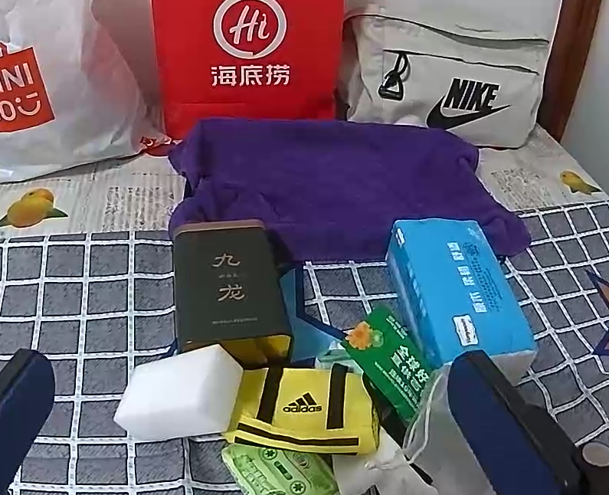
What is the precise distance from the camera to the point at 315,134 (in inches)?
23.15

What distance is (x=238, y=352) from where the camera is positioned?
32.6 cm

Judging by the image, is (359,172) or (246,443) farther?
(359,172)

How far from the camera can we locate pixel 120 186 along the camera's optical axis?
516 millimetres

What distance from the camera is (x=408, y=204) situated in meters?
0.522

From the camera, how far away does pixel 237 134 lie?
0.567m

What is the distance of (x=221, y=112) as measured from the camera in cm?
58.0

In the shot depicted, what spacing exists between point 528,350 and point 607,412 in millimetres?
116

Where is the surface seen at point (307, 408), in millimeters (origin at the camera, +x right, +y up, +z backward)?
(4, -111, -311)

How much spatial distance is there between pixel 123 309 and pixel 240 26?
0.346 metres

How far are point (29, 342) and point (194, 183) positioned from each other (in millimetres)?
232

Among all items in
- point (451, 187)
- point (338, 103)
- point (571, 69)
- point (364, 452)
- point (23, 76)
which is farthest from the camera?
point (571, 69)

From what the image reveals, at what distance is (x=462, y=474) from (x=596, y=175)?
2.397 feet

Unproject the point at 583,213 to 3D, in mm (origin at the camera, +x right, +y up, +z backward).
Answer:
(366, 39, -537)

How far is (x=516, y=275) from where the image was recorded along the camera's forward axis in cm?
46.4

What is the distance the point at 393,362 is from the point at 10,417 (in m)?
0.276

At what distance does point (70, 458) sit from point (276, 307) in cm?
18.8

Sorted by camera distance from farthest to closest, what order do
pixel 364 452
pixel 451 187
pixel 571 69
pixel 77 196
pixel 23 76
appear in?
pixel 571 69 > pixel 451 187 > pixel 77 196 > pixel 23 76 > pixel 364 452

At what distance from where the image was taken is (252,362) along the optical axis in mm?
340

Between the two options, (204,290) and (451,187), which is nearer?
(204,290)

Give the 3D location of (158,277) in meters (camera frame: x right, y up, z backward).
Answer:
(-0.132, -0.028, -0.413)

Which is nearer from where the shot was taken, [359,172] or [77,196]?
[77,196]

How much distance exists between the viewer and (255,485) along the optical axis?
0.273 metres
